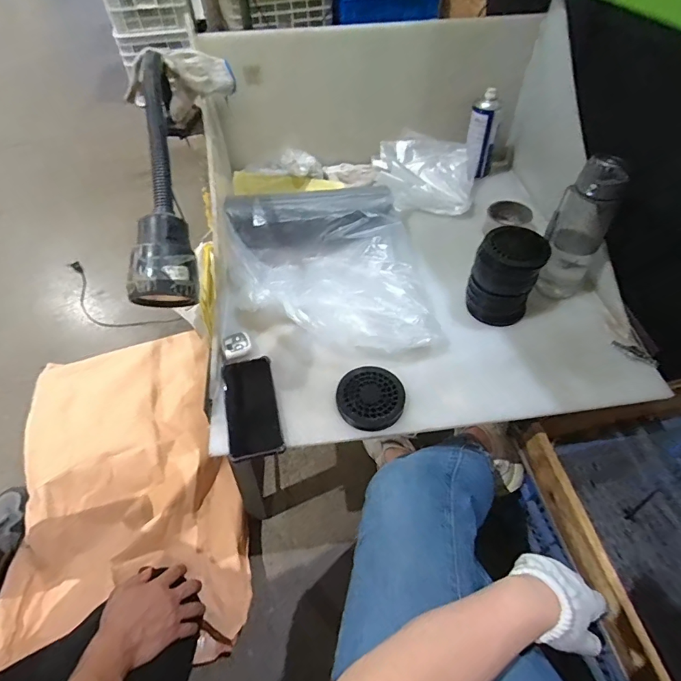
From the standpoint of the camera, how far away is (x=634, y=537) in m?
0.841

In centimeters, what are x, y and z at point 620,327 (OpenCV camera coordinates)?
(46.0, -2.1, 71.6)

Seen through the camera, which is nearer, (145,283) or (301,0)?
(145,283)

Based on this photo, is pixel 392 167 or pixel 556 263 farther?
pixel 392 167

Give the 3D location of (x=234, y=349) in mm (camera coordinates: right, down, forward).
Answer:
(-166, 15, 685)

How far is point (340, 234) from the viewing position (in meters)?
0.789

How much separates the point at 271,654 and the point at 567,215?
91.3cm

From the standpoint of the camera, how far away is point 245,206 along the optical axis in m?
0.796

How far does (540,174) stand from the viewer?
0.929 metres

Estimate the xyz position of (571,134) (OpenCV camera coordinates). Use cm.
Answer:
(41.6, -37.1, 78.6)

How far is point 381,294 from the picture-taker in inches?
26.94

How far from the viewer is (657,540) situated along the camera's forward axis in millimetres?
812

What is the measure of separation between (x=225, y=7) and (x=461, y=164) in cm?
186.6

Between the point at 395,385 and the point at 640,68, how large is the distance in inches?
23.75

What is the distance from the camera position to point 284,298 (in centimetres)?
69.7

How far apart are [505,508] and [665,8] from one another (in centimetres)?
89.4

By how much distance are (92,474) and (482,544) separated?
819 millimetres

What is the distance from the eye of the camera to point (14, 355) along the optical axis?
4.085 feet

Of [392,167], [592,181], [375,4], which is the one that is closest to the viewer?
[592,181]

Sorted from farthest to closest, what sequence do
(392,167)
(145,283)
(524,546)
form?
(392,167)
(524,546)
(145,283)

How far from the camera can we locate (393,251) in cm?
77.0

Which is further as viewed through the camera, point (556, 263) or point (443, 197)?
point (443, 197)

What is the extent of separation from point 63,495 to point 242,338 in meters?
0.551
